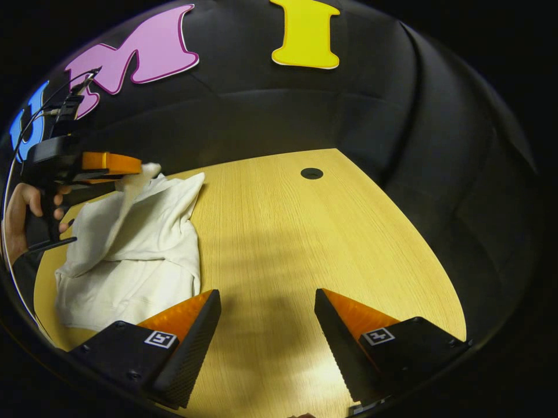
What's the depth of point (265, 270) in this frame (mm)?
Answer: Point (265, 270) has a depth from the camera of 263 millimeters.
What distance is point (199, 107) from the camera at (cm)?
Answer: In this image, the depth of point (199, 107) is roughly 34.9 centimeters.
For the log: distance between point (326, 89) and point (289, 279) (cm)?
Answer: distance from point (326, 89) to point (289, 279) is roughly 50.4 centimeters
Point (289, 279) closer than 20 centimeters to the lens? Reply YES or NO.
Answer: NO.
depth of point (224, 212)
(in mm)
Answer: From the lens, point (224, 212) is about 368 millimeters away.
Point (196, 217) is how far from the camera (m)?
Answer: The range from the camera to point (196, 217) is 0.360 meters.
